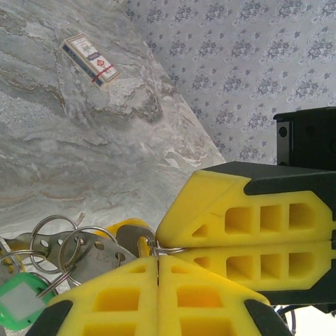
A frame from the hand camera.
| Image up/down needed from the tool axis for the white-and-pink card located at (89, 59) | Up. |
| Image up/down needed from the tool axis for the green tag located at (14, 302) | Down. |
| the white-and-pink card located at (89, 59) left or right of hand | Left. |
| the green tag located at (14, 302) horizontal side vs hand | Left. |
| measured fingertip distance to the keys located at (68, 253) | 4.5 centimetres. |
